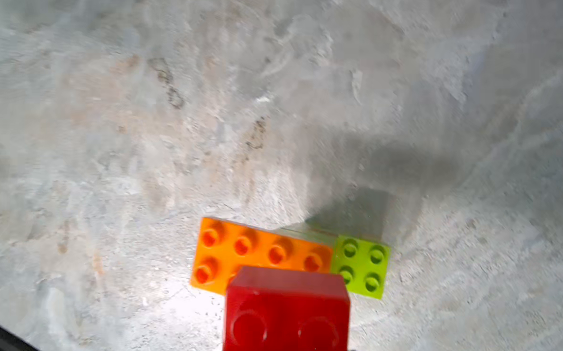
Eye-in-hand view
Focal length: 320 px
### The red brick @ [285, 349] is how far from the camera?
8.0 cm

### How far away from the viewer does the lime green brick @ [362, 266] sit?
19.2 cm

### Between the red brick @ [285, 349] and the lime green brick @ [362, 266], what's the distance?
12.2 cm

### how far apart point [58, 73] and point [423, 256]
37.1 cm

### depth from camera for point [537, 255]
23.8 cm

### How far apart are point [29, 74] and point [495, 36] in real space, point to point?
42.5 cm

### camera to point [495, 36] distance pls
25.4 cm

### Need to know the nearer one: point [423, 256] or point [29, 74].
point [423, 256]

